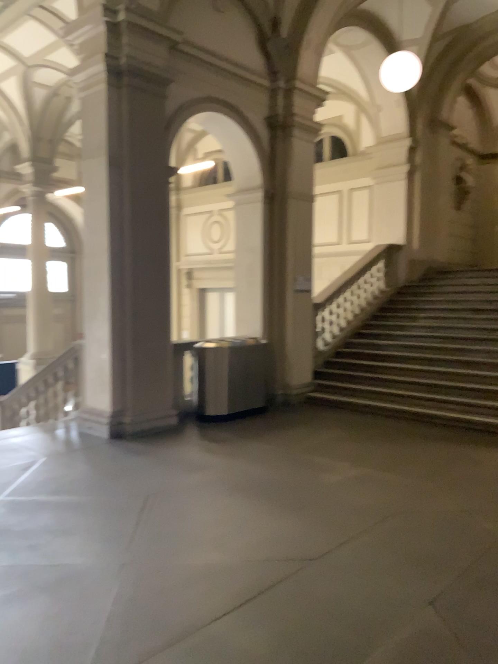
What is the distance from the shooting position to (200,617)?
8.98ft

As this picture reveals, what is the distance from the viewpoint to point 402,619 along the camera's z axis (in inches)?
107

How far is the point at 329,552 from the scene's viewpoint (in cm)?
343

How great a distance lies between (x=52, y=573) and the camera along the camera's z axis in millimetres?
3158

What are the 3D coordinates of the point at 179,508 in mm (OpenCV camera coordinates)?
(-509, 1357, 4113)

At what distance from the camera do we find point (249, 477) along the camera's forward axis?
480 cm

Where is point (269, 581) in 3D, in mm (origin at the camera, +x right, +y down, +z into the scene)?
(121, 1422, 3088)

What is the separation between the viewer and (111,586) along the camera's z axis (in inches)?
119

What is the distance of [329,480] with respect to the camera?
4.74 m

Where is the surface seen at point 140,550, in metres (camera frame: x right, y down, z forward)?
(-0.67, 1.39, 3.44)

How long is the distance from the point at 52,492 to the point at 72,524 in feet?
2.21

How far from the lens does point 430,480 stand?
4723 mm

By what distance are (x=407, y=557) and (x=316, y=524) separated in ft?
2.27

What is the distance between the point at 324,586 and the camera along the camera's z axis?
3037 mm
